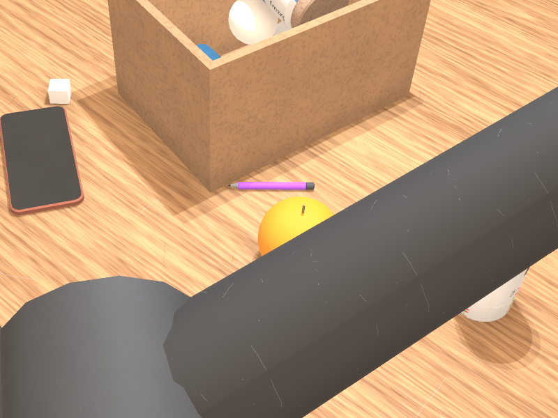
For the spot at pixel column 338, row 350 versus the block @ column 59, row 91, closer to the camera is the spot at pixel column 338, row 350.
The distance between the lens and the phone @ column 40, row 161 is 89.1 centimeters.
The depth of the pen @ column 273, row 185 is 88.9 centimeters.
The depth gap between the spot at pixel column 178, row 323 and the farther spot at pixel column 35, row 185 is 64.3 centimeters.
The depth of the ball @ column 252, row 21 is 90.2 centimeters.
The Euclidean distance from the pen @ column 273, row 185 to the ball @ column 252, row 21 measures 18.6 centimeters.
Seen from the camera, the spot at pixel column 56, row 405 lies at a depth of 20.2 centimeters.
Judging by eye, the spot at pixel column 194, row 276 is 81.0 centimeters from the camera.
